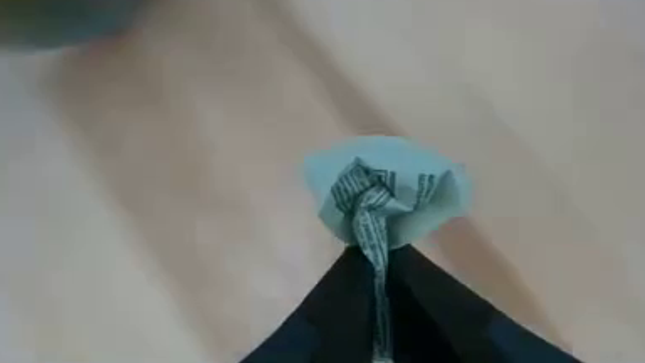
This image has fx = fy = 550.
Q1. What distance is the point at (230, 331) from the camera at?
A1. I'd estimate 189 mm.

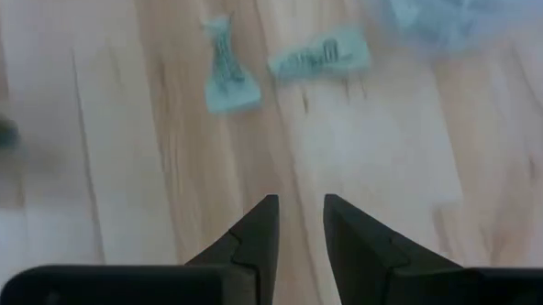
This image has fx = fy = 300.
Q2. What distance is the point at (444, 29) from the camera at?
A2. I'd estimate 181 mm.

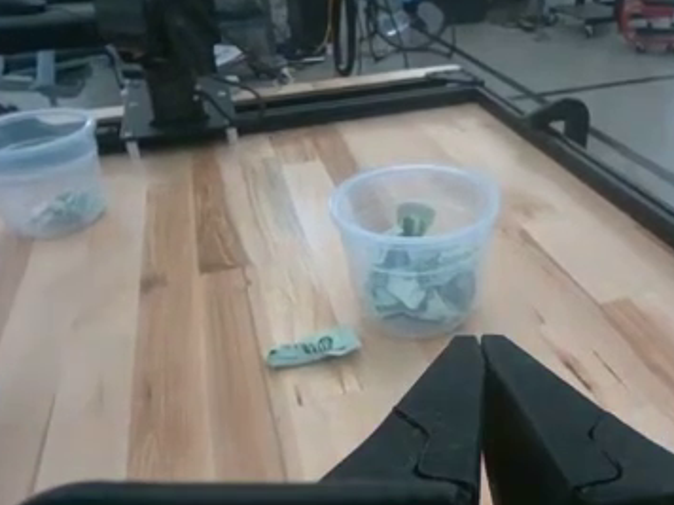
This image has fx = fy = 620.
Q3. What distance is the point at (612, 10) from the camera at?
A3. I'd estimate 4171 mm.

